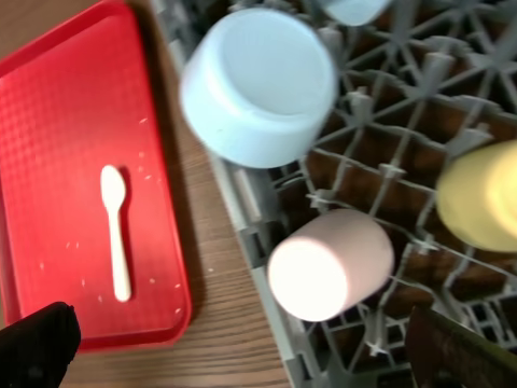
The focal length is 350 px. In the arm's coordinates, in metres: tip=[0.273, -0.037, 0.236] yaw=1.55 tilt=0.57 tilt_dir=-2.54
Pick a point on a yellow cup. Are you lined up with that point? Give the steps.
Yellow cup: at (512, 199)
Going straight down, the gripper lands at: (313, 254)
Gap right in the picture ~ 0.102 m
Gap up in the picture ~ 0.035 m
Picture right, in the arm's axes = (cos(yaw), sin(yaw)) = (cos(1.55), sin(1.55)) = (0.021, 1.000)
Picture up, in the arm's axes = (-sin(yaw), cos(yaw)) = (-1.000, 0.021)
Move = gap right * picture right + gap up * picture up = 0.102 * (0.021, 1.000) + 0.035 * (-1.000, 0.021) = (-0.033, 0.103) m
Target = tip + move = (0.273, -0.037) + (-0.033, 0.103) = (0.240, 0.066) m
Distance to move = sqrt((-0.033)**2 + 0.103**2) = 0.108 m
Lined up (within 0.02 m)? 0.108 >= 0.02, so no
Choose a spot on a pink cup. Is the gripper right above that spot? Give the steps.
Pink cup: at (332, 262)
Going straight down, the gripper lands at: (313, 254)
Gap right in the picture ~ 0.011 m
Gap up in the picture ~ -0.004 m
Picture right, in the arm's axes = (cos(yaw), sin(yaw)) = (cos(1.55), sin(1.55)) = (0.021, 1.000)
Picture up, in the arm's axes = (-sin(yaw), cos(yaw)) = (-1.000, 0.021)
Move = gap right * picture right + gap up * picture up = 0.011 * (0.021, 1.000) + (-0.004) * (-1.000, 0.021) = (0.004, 0.011) m
Target = tip + move = (0.273, -0.037) + (0.004, 0.011) = (0.277, -0.026) m
Distance to move = sqrt(0.004**2 + 0.011**2) = 0.012 m
Lined up (within 0.02 m)? 0.012 < 0.02, so yes
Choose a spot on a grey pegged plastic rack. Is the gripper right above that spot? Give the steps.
Grey pegged plastic rack: at (463, 79)
Going straight down, the gripper lands at: (313, 254)
Gap right in the picture ~ 0.104 m
Gap up in the picture ~ 0.132 m
Picture right, in the arm's axes = (cos(yaw), sin(yaw)) = (cos(1.55), sin(1.55)) = (0.021, 1.000)
Picture up, in the arm's axes = (-sin(yaw), cos(yaw)) = (-1.000, 0.021)
Move = gap right * picture right + gap up * picture up = 0.104 * (0.021, 1.000) + 0.132 * (-1.000, 0.021) = (-0.130, 0.107) m
Target = tip + move = (0.273, -0.037) + (-0.130, 0.107) = (0.143, 0.070) m
Distance to move = sqrt((-0.130)**2 + 0.107**2) = 0.168 m
Lined up (within 0.02 m)? 0.168 >= 0.02, so no
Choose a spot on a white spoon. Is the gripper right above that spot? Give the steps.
White spoon: at (114, 190)
Going straight down, the gripper lands at: (313, 254)
Gap right in the picture ~ -0.247 m
Gap up in the picture ~ 0.046 m
Picture right, in the arm's axes = (cos(yaw), sin(yaw)) = (cos(1.55), sin(1.55)) = (0.021, 1.000)
Picture up, in the arm's axes = (-sin(yaw), cos(yaw)) = (-1.000, 0.021)
Move = gap right * picture right + gap up * picture up = -0.247 * (0.021, 1.000) + 0.046 * (-1.000, 0.021) = (-0.051, -0.246) m
Target = tip + move = (0.273, -0.037) + (-0.051, -0.246) = (0.222, -0.283) m
Distance to move = sqrt((-0.051)**2 + (-0.246)**2) = 0.251 m
Lined up (within 0.02 m)? 0.251 >= 0.02, so no
